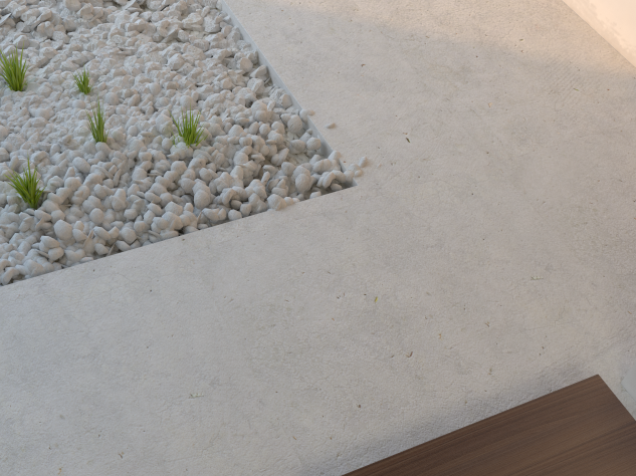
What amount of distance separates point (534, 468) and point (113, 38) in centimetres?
178

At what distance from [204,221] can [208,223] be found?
0.01 m

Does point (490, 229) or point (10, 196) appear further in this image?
point (490, 229)

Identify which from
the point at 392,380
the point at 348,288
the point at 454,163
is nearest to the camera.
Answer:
the point at 392,380

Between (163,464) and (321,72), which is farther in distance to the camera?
(321,72)

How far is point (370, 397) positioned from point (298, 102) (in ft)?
3.28

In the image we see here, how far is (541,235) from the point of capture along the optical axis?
2357 mm

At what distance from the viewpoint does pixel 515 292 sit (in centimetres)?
221

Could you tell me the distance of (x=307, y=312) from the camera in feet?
6.84

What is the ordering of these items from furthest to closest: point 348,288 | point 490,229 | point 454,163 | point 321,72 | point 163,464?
point 321,72, point 454,163, point 490,229, point 348,288, point 163,464

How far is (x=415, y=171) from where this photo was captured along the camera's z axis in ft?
8.08

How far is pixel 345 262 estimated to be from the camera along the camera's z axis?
2.21 meters

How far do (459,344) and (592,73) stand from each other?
1.20 metres

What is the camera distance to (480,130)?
262 cm

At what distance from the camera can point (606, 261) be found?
232 centimetres

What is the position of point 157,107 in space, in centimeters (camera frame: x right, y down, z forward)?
(-46, -37, 254)

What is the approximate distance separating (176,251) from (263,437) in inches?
21.8

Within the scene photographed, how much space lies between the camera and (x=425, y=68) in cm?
278

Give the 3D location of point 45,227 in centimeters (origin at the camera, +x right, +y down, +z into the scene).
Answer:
(-67, -3, 217)

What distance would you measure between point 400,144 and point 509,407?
866 mm

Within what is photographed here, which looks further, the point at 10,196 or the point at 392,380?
the point at 10,196

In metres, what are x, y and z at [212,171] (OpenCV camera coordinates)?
(-0.28, -0.17, 2.34)

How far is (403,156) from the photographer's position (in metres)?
2.50
